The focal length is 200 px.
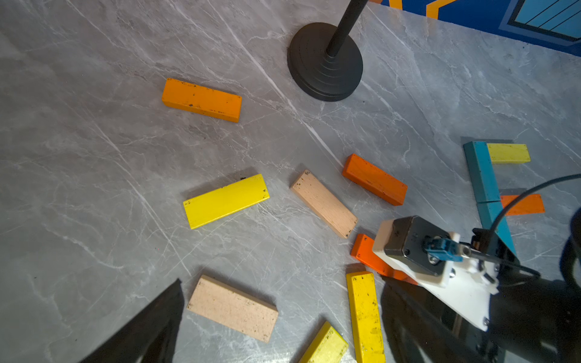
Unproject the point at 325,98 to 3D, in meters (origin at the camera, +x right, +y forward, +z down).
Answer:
(0.058, 0.289, -0.106)

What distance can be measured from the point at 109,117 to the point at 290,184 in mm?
217

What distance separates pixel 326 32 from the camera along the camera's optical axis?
296 millimetres

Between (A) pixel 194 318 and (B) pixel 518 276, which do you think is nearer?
(B) pixel 518 276

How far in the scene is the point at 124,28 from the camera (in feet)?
0.827

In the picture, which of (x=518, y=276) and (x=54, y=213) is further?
(x=54, y=213)

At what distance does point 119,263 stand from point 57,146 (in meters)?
0.132

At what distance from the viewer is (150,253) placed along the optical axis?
21.1cm

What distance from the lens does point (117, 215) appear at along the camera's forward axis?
212 mm

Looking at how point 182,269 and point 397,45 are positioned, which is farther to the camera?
point 397,45

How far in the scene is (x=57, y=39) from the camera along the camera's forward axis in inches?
9.16

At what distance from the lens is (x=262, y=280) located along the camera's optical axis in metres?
0.229

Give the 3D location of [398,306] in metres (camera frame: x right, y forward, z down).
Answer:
(0.048, 0.084, 0.050)

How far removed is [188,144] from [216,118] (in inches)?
1.79

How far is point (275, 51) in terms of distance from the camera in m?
0.293

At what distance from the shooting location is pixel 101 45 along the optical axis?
0.794ft

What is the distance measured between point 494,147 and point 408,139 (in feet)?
0.498

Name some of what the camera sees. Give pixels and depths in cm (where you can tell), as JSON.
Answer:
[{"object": "orange bar", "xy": [523, 204]}, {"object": "tan block", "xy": [233, 308], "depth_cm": 20.5}, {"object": "yellow bar", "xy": [507, 153], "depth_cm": 33.5}]
